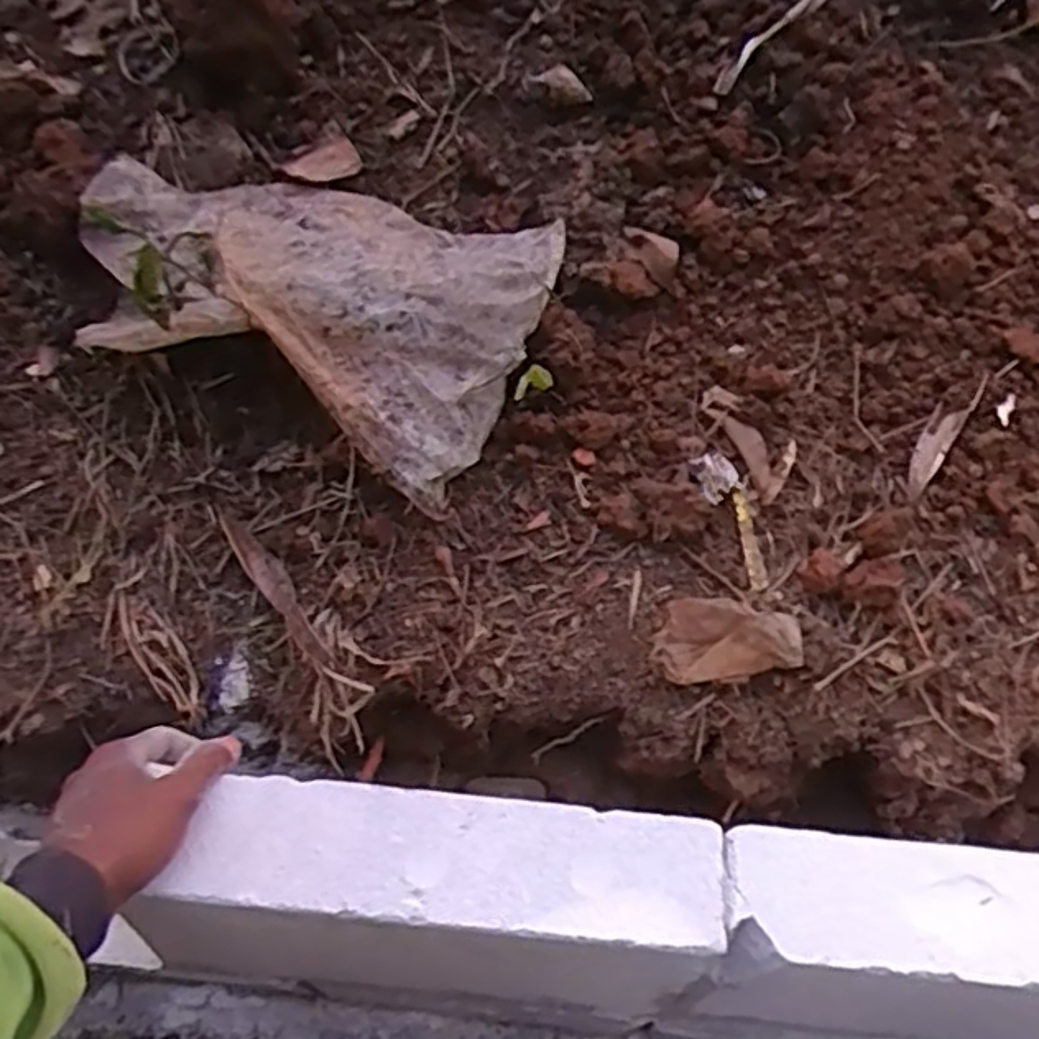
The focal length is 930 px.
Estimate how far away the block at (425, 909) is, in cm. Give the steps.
Edge pixels: (144, 890), (725, 946)
True size ≈ 37.5 cm
Size in pixels = √((725 - 144)² + (946 - 890)²) = 584 px
Distance from the camera = focal length · true size / size in pixels = 930 · 37.5 / 584 = 59.7 cm
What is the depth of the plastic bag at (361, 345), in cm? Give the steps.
Edge pixels: (79, 226), (551, 297)
True size ≈ 37.6 cm
Size in pixels = √((551 - 79)² + (297 - 226)²) = 477 px
Distance from the camera = focal length · true size / size in pixels = 930 · 37.6 / 477 = 73.3 cm
